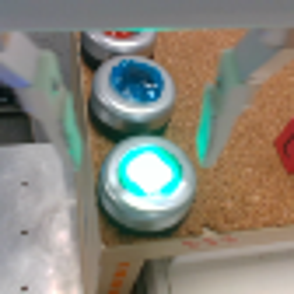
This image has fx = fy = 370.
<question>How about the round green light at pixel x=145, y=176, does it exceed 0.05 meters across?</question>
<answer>Yes.</answer>
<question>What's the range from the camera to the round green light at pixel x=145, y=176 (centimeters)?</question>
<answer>24.6 centimeters.</answer>
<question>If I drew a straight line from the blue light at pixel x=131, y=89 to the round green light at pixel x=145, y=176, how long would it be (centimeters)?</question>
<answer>7.8 centimeters.</answer>
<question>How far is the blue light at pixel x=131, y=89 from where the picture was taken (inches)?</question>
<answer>11.3 inches.</answer>
